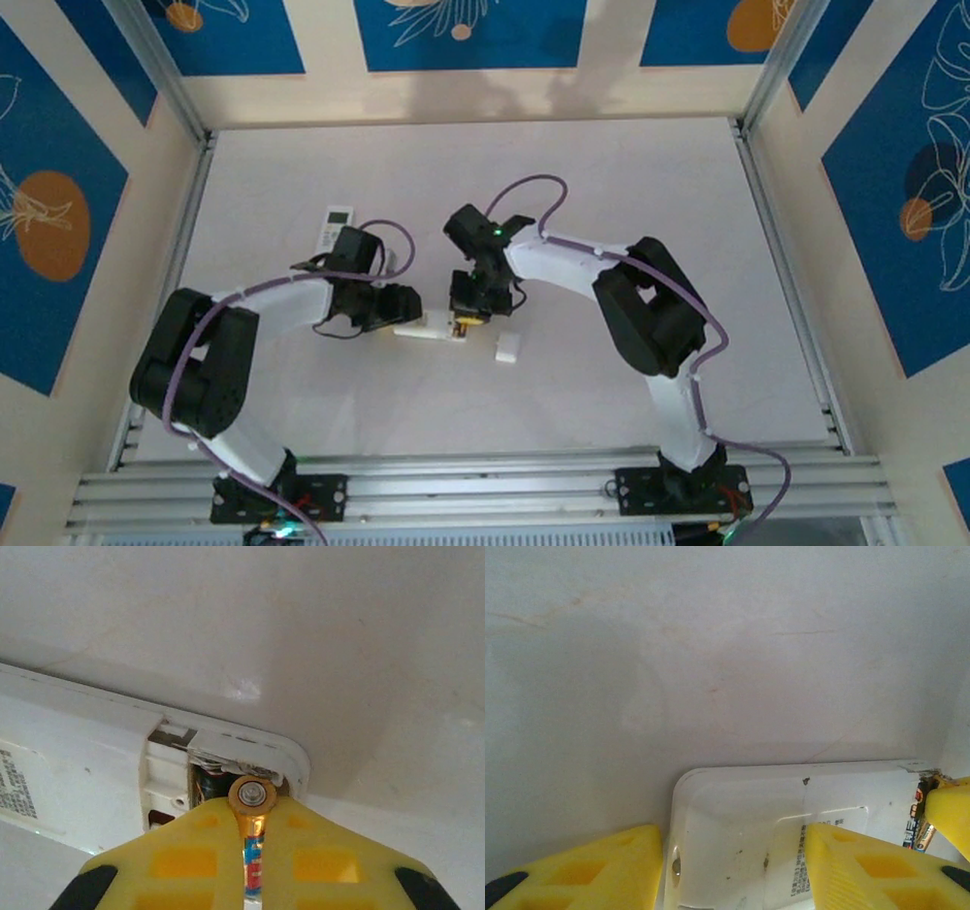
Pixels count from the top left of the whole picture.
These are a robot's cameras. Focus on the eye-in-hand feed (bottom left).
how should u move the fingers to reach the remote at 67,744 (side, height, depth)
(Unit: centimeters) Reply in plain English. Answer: The end effector reaches the remote at 67,744 with its fingertips after moving 4.5 centimeters to the left, 1.5 centimeters up and 0.9 centimeters forward.
